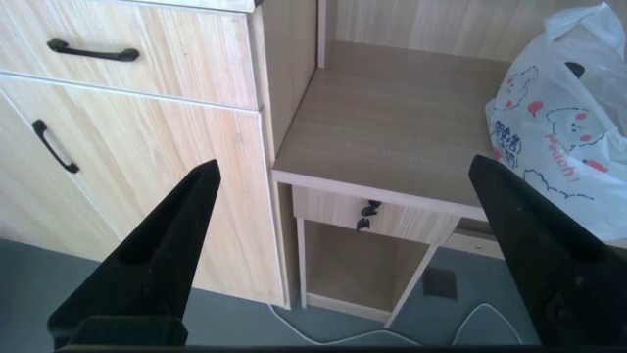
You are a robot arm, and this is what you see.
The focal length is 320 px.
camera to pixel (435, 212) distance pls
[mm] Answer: Around 509 millimetres.
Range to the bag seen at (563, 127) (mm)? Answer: Around 414 millimetres.
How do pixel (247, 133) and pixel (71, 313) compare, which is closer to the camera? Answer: Pixel (71, 313).
